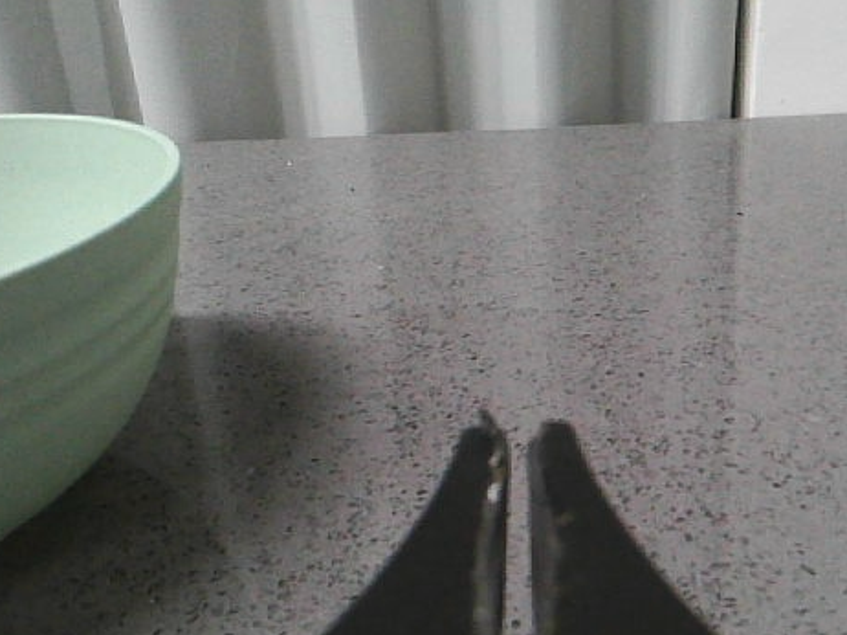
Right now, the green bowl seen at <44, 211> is 27.0 cm from the gripper tips.
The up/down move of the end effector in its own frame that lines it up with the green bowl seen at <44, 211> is 3.2 cm down.
